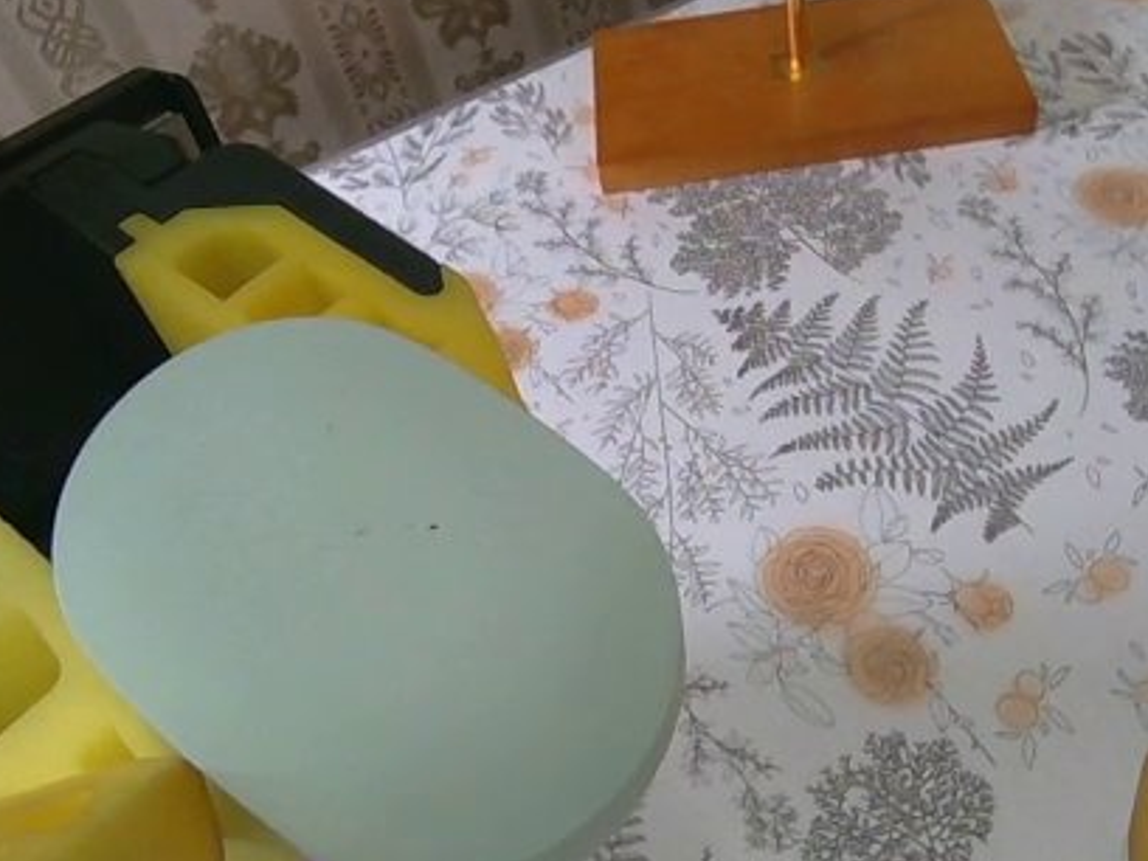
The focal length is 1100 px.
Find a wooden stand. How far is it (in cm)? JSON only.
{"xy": [915, 66], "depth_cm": 55.0}
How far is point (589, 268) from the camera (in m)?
0.511
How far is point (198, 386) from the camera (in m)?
0.102
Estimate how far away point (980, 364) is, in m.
0.443
